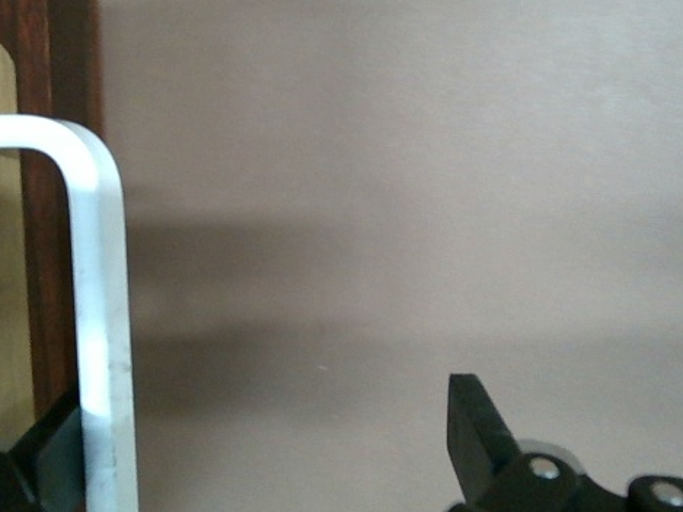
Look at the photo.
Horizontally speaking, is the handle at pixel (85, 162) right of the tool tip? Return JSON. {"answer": false}
